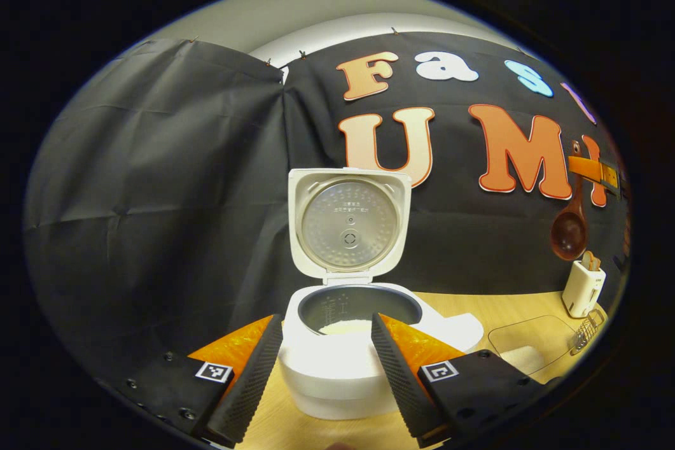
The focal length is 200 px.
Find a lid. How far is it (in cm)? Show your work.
Location: (348, 202)
Edge pixels: (289, 225), (406, 225)
Span in pixels = 406 - 289 = 117 px
Actual span ≈ 23.9 cm
Depth = focal length · actual span / span in pixels = 200 · 23.9 / 117 = 40.9 cm
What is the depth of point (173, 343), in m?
0.450
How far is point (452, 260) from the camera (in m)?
0.551
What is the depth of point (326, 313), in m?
0.401
